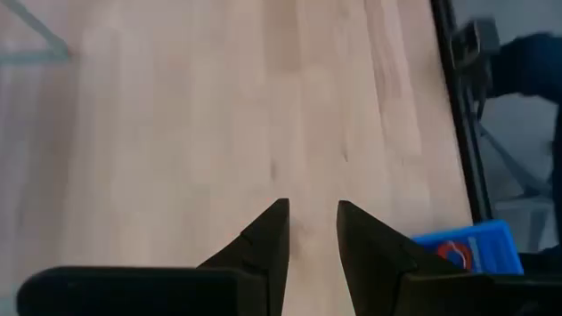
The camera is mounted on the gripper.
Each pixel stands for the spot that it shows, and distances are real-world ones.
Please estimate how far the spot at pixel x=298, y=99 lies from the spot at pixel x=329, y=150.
8.2 cm.
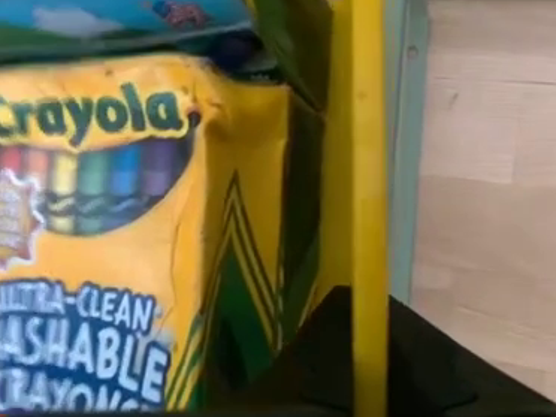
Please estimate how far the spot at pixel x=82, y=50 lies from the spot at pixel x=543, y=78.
22.2 cm.
